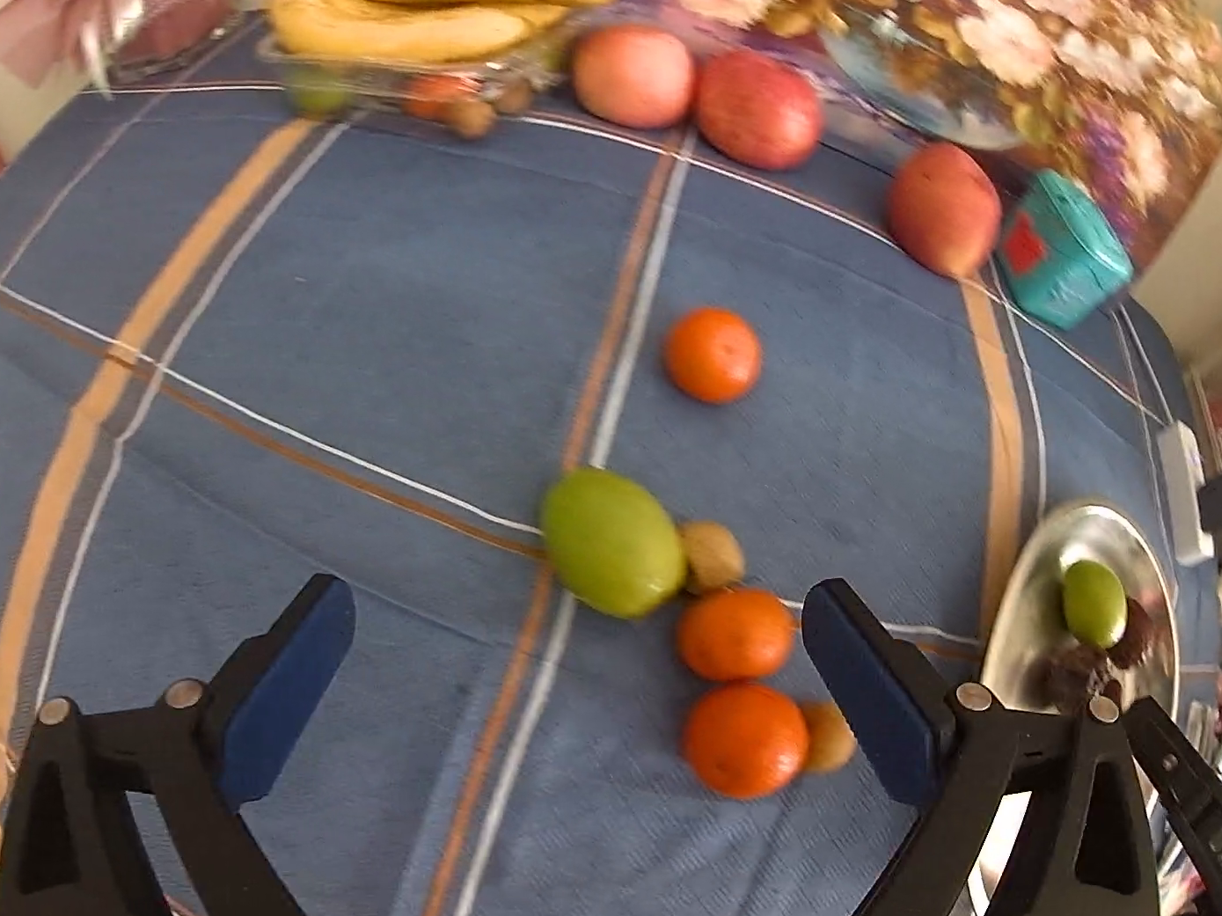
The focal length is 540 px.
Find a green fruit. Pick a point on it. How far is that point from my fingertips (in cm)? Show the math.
Where the fingertips would meet: pixel (571, 559), depth ~ 13.1 cm
Green fruit: pixel (610, 541), depth ~ 15.0 cm
Forward = object depth - fingertip depth = 15.0 - 13.1 = 1.9 cm
Right of the fingertips ~ 1.1 cm
Down from the fingertips ~ 0.0 cm
Total distance = sqrt(forward**2 + right**2 + down**2) = sqrt(1.9**2 + 1.1**2 + 0.0**2) = 2.2 cm
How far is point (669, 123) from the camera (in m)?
0.28
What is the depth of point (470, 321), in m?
0.21
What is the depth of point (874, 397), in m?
0.21
